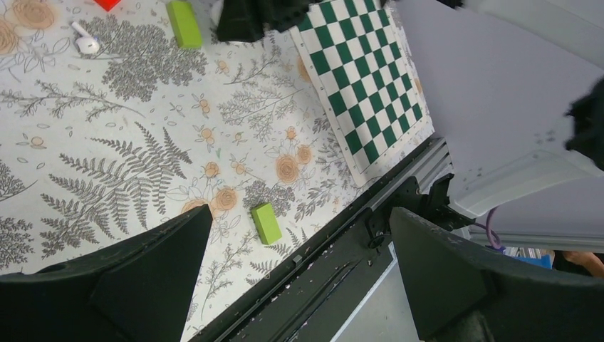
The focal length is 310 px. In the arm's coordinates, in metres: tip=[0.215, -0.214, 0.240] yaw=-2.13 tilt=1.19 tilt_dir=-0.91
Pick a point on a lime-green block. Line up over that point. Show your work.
Lime-green block: at (187, 24)
Going straight down, the gripper lands at: (154, 221)
Gap right in the image ~ 0.009 m
Gap up in the image ~ 0.225 m
Image right, in the arm's axes = (cos(yaw), sin(yaw)) = (cos(-2.13), sin(-2.13)) = (-0.531, -0.848)
Image up, in the arm's axes = (-sin(yaw), cos(yaw)) = (0.848, -0.531)
Move = gap right * image right + gap up * image up = 0.009 * (-0.531, -0.848) + 0.225 * (0.848, -0.531) = (0.186, -0.127) m
New position = tip + move = (0.215, -0.214) + (0.186, -0.127) = (0.401, -0.341) m
Length of the move = sqrt(0.186**2 + (-0.127)**2) = 0.225 m
Lined up already (within 0.02 m)? 0.225 >= 0.02, so no
